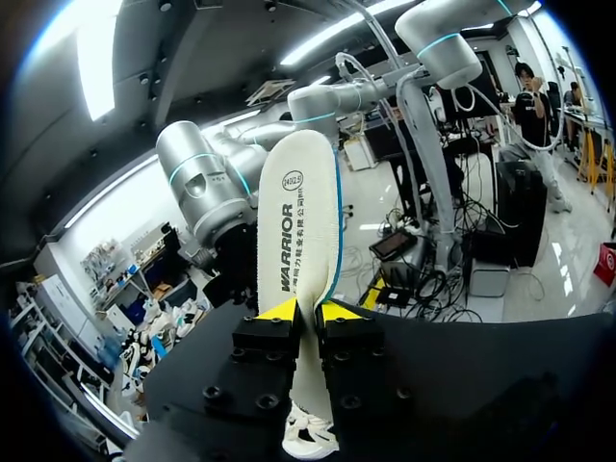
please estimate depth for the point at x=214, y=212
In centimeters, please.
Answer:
Around 24.8 cm
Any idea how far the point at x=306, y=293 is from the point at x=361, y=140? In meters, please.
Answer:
Around 4.085 m
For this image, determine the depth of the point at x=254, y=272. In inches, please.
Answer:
Around 9.8 in
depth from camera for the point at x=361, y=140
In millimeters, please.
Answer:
Around 3670 mm
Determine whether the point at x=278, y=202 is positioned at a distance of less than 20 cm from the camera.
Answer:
Yes
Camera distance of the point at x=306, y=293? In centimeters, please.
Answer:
Around 11.2 cm
